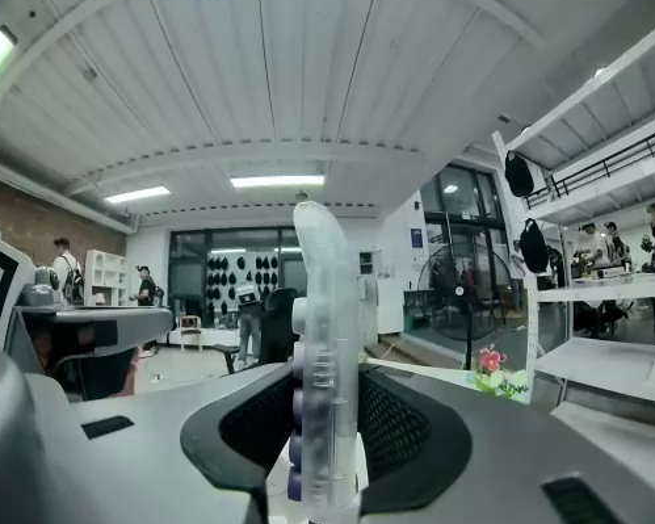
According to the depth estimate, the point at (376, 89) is 4.8 feet from the camera.
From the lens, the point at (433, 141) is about 6.8 feet away.
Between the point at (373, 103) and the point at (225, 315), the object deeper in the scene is the point at (225, 315).
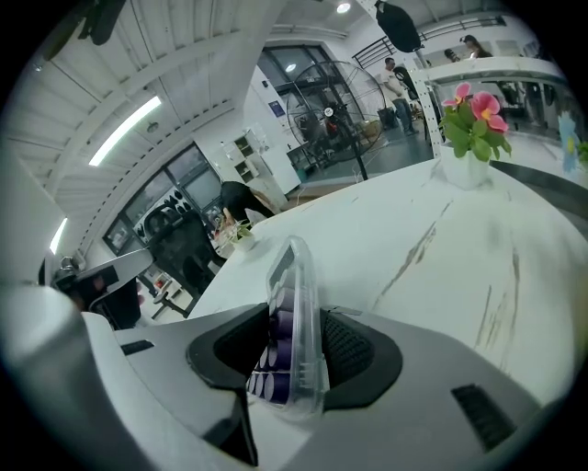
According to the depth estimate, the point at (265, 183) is 9.2 feet from the camera.
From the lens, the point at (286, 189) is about 9.7 feet away.
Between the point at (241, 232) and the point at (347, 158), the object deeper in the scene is the point at (347, 158).
